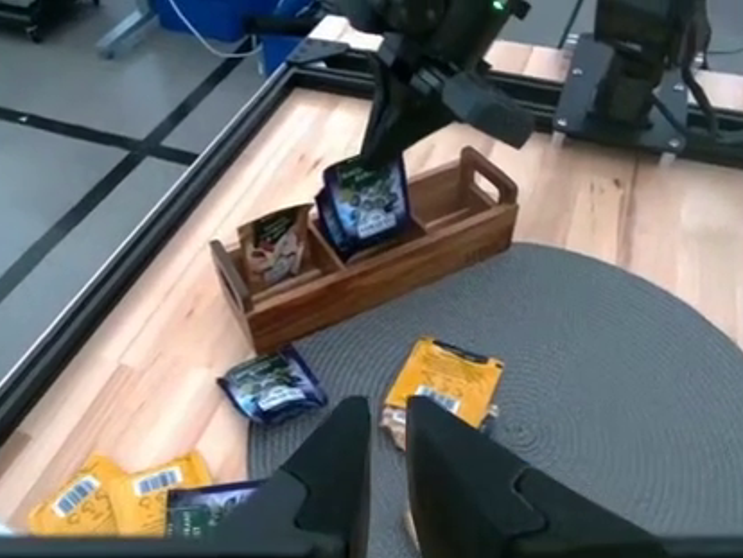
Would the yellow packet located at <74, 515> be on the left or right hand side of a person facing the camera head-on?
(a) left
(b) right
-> (b) right
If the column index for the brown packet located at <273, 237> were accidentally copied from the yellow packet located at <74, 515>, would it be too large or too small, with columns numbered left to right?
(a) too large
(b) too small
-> (b) too small
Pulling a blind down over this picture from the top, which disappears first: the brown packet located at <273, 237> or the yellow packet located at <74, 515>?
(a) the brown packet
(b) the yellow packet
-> (a) the brown packet
